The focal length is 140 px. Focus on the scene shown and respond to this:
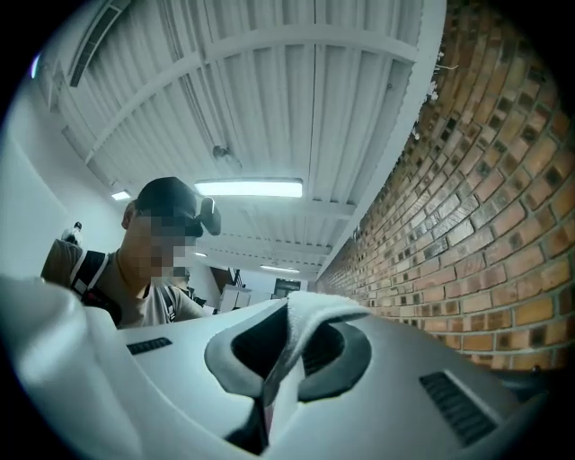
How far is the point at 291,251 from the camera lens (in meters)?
3.261

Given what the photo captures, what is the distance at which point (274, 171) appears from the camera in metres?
1.508

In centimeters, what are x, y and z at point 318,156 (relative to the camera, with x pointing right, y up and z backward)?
(29.0, 77.1, -126.7)

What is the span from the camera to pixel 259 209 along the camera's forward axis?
1931 mm

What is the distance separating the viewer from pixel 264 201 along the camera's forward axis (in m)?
1.870

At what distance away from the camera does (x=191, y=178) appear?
1729mm

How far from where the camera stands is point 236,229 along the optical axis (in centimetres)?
302.8

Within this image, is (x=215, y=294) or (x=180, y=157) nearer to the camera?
(x=180, y=157)

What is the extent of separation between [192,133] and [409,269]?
7.193 feet

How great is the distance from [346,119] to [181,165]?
2119 mm

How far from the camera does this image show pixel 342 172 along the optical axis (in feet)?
4.531

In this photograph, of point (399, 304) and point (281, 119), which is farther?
point (281, 119)

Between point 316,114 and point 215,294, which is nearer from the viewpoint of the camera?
point 316,114

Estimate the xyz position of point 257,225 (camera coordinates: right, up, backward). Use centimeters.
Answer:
(-66.0, 14.0, -268.2)

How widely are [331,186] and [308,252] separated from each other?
1912 mm

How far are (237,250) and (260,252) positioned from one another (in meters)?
0.861

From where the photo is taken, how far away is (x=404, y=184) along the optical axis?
2.079 ft
